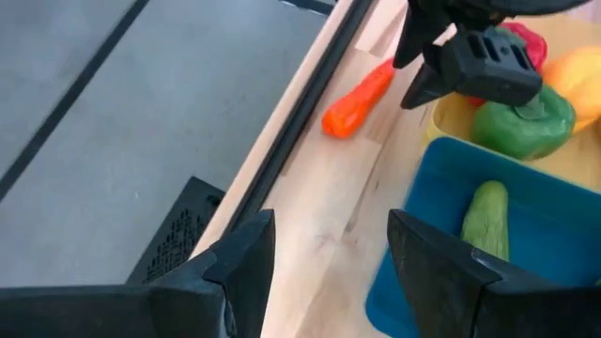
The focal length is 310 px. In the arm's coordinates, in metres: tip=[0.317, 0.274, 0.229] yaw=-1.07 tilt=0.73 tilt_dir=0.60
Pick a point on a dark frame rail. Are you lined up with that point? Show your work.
Dark frame rail: pixel (310, 103)
Where the gripper would land if lowered straight down: (333, 270)
Offset right in the image ~ -0.021 m
Offset up in the image ~ 0.195 m
Image right, in the arm's axes = (cos(yaw), sin(yaw)) = (cos(-1.07), sin(-1.07)) = (0.480, -0.877)
Image up, in the arm's axes = (-sin(yaw), cos(yaw)) = (0.877, 0.480)
Move = offset right * image right + offset up * image up = -0.021 * (0.480, -0.877) + 0.195 * (0.877, 0.480) = (0.161, 0.112) m
New position = tip + move = (0.317, 0.274) + (0.161, 0.112) = (0.478, 0.386) m
Distance to move = sqrt(0.161**2 + 0.112**2) = 0.196 m
Lined up (within 0.02 m)? 0.196 >= 0.02, so no
